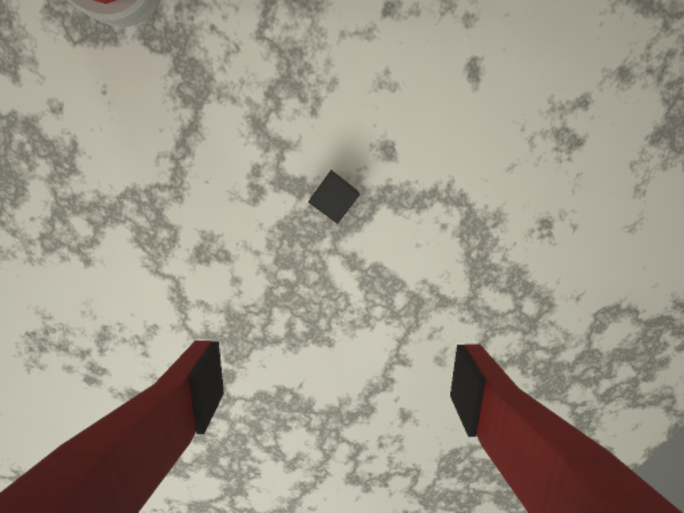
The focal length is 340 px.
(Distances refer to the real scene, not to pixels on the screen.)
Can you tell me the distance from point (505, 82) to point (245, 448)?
0.516 meters

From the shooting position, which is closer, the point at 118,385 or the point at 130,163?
the point at 130,163

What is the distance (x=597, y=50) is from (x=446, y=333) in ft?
1.011

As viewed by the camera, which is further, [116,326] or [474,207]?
[116,326]

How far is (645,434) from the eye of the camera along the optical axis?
437 mm

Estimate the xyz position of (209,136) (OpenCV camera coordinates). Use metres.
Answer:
(-0.128, -0.115, 0.324)

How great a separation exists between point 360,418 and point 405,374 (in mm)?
86

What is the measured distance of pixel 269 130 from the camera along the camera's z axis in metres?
0.322

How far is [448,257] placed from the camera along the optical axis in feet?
1.187

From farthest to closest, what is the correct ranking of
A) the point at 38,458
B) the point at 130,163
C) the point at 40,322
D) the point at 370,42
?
the point at 38,458
the point at 40,322
the point at 130,163
the point at 370,42

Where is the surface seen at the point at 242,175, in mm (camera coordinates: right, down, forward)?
(-99, -81, 335)

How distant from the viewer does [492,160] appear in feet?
1.086

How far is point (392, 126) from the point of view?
32.1cm

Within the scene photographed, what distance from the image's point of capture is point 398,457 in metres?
0.448

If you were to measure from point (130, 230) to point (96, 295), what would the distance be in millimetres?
91

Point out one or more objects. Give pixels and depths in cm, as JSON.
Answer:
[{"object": "block", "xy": [334, 197], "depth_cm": 30.8}]

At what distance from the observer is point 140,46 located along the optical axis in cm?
30.0

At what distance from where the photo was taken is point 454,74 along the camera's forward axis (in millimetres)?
307
